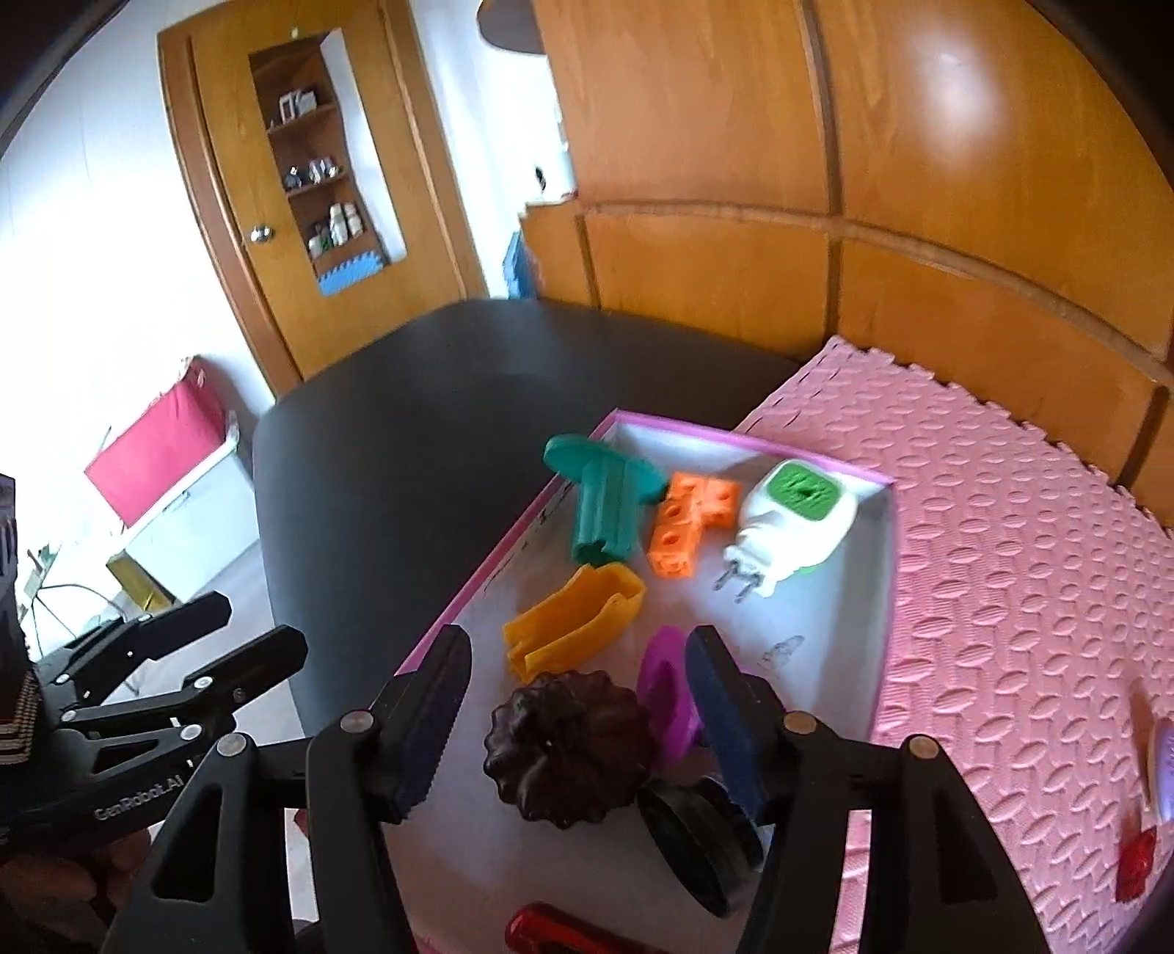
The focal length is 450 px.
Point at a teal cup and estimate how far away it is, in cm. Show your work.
Location: (606, 514)
Endpoints: (570, 548), (614, 447)
Span in the image = sqrt((614 - 570)^2 + (548 - 447)^2) = 110 px
Real span ≈ 5.8 cm
Distance from the camera = focal length * real span / span in the image = 450 * 5.8 / 110 = 23.7 cm
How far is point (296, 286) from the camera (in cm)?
127.6
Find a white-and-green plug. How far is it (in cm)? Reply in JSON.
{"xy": [793, 529], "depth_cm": 19.1}
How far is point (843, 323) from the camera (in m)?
0.392
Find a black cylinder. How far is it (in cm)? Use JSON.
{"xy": [698, 830], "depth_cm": 10.6}
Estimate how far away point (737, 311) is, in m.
0.492
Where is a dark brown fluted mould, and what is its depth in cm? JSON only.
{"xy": [569, 749], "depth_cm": 13.6}
